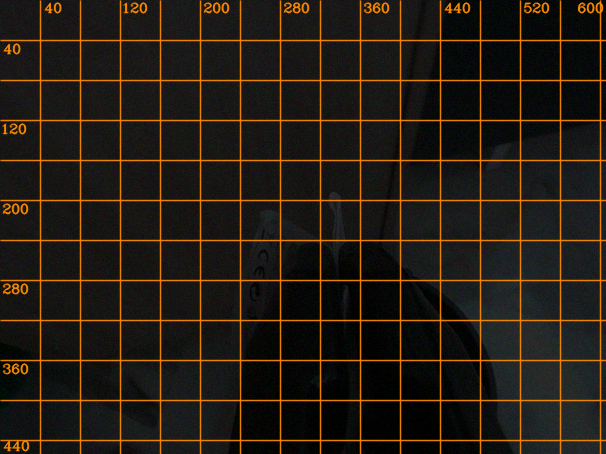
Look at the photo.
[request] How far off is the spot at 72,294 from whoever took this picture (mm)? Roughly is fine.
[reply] 445 mm
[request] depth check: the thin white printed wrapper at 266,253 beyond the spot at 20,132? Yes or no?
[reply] no
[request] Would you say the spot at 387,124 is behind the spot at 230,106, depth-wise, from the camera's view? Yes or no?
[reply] yes
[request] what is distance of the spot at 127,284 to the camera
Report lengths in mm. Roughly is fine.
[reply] 458 mm
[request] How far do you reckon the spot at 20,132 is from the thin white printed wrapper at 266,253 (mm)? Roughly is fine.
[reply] 247 mm
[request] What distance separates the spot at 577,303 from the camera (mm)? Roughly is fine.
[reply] 762 mm
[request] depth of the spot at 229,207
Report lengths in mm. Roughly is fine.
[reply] 392 mm
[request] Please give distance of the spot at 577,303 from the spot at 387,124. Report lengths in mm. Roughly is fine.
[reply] 672 mm
